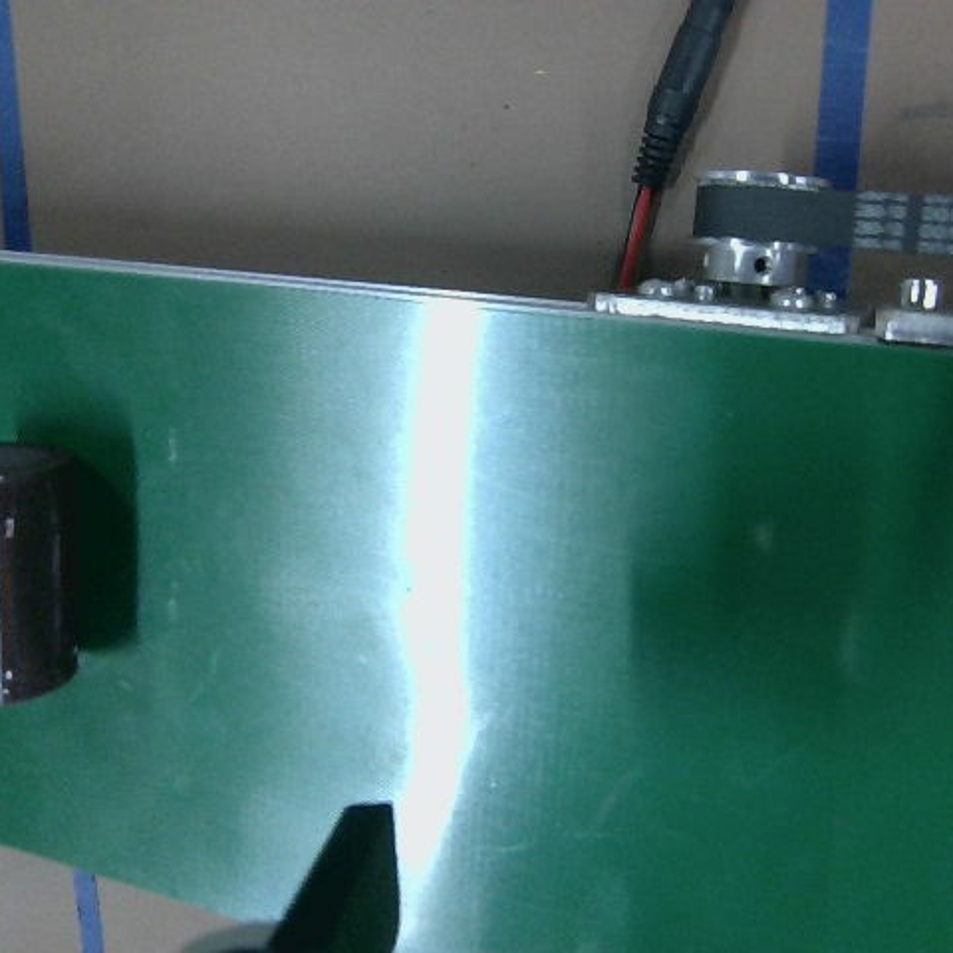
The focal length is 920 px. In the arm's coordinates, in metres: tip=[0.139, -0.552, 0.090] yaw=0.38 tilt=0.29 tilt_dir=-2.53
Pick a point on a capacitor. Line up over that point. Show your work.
Capacitor: pixel (16, 485)
Going straight down, the gripper lands at: (695, 758)
Gap right in the image ≈ -0.137 m
Gap up in the image ≈ 0.054 m
Image right, in the arm's axes = (cos(yaw), sin(yaw)) = (cos(0.38), sin(0.38)) = (0.929, 0.371)
Image up, in the arm's axes = (-sin(yaw), cos(yaw)) = (-0.371, 0.929)
Move = gap right * image right + gap up * image up = -0.137 * (0.929, 0.371) + 0.054 * (-0.371, 0.929) = (-0.147, -0.001) m
New position = tip + move = (0.139, -0.552) + (-0.147, -0.001) = (-0.008, -0.553) m
Distance to move = sqrt((-0.147)^2 + (-0.001)^2) = 0.147 m
Already lined up (within 0.02 m)? 0.147 >= 0.02, so no
